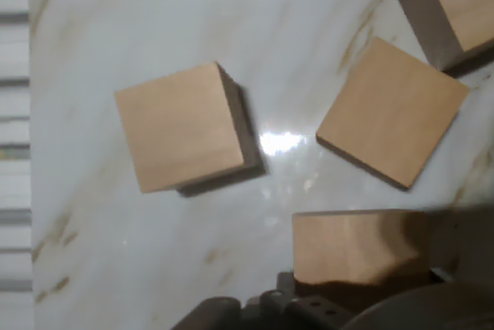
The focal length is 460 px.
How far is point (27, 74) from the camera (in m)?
0.322
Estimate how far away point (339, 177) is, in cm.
30.2
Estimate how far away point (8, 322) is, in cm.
32.1
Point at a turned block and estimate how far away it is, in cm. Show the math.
Position in the image: (180, 110)
Endpoints: (170, 75), (202, 180)
Apparent size = sqrt((202 - 170)^2 + (180 - 75)^2) = 110 px
Physical size: about 6.0 cm
Depth = focal length * physical size / apparent size = 460 * 6.0 / 110 = 25.1 cm
